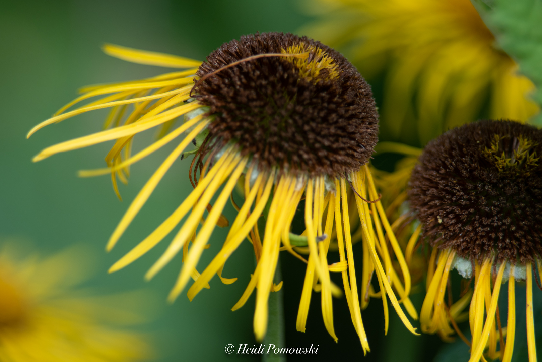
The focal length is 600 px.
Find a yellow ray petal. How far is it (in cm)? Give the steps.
Pixel: (344, 275)
Opposite edges: (334, 181), (363, 353)
Apparent size = √((363 − 334)² + (353 − 181)²) = 174 px
Physical size ≈ 3.3 cm
Depth = focal length × physical size ÷ apparent size = 600 × 3.3 ÷ 174 = 11.4 cm
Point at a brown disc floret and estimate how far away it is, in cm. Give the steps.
Pixel: (290, 104)
Opposite edges: (200, 66), (376, 140)
Apparent size = √((376 − 200)² + (140 − 66)²) = 191 px
Physical size ≈ 3.6 cm
Depth = focal length × physical size ÷ apparent size = 600 × 3.6 ÷ 191 = 11.3 cm
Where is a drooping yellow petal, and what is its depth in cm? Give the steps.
Pixel: (115, 132)
Opposite edges: (32, 159), (199, 106)
Apparent size = √((199 − 32)² + (159 − 106)²) = 175 px
Physical size ≈ 3.1 cm
Depth = focal length × physical size ÷ apparent size = 600 × 3.1 ÷ 175 = 10.6 cm
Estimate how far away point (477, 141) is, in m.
0.125
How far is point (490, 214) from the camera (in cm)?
11.8
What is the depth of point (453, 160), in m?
0.124
